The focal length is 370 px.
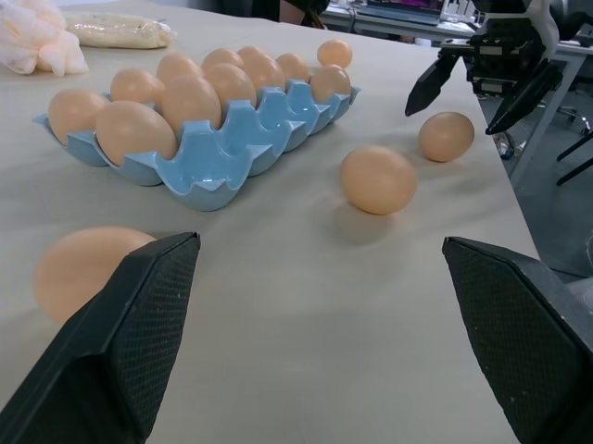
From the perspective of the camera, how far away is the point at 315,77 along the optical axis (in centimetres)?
32.6

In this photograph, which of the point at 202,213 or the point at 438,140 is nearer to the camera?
the point at 202,213

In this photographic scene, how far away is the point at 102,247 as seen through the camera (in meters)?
0.125

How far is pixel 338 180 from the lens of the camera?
0.247m

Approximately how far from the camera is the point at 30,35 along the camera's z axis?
33.9 cm

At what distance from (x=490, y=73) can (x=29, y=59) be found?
43.0cm

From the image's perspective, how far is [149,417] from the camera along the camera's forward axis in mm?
68

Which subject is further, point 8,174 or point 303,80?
point 303,80

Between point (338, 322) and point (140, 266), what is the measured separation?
0.095 m

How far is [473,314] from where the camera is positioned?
3.39 inches

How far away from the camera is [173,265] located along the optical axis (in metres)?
0.081

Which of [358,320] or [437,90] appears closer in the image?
[358,320]

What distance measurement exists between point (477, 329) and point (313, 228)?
123 millimetres

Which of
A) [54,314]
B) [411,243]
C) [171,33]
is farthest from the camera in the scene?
[171,33]

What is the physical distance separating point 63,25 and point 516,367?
467mm

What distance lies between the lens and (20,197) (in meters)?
0.201

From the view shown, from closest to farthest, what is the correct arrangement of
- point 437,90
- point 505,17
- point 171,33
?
point 505,17 < point 437,90 < point 171,33

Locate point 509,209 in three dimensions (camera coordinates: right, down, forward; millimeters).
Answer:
(142, -9, 238)

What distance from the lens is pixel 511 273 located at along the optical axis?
0.235 feet

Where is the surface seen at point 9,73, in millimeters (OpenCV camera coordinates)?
(-293, -154, 368)

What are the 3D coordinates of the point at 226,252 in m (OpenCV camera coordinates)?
(-0.033, 0.015, 0.176)

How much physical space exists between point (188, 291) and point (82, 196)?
0.496 ft

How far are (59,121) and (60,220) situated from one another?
6.2cm
